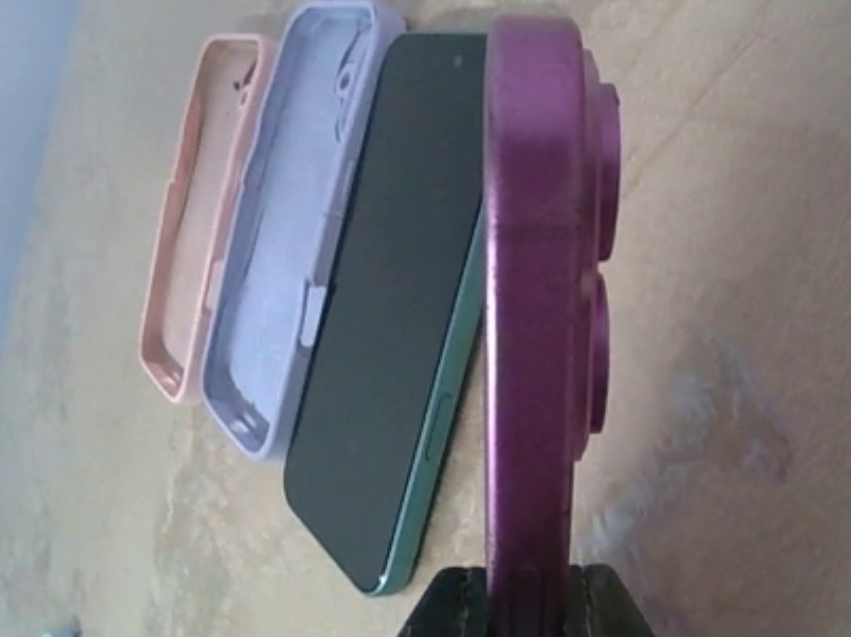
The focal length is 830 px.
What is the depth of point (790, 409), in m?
0.138
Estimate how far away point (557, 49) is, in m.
0.067
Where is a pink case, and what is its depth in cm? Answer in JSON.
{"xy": [187, 261], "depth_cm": 37.2}
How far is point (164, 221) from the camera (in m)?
0.379
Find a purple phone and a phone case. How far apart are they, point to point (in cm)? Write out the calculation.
Purple phone: pixel (553, 128), depth: about 6.4 cm
Phone case: pixel (337, 39), depth: about 28.3 cm
Offset across the image: about 10.6 cm
Depth offset = 28.3 - 6.4 = 21.9 cm
Distance = sqrt(offset across the image^2 + depth offset^2) = sqrt(10.6^2 + 21.9^2) = 24.3 cm
